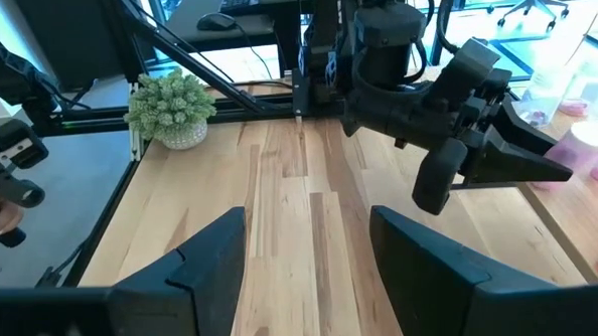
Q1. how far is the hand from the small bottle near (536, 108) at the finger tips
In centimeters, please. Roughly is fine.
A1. 38

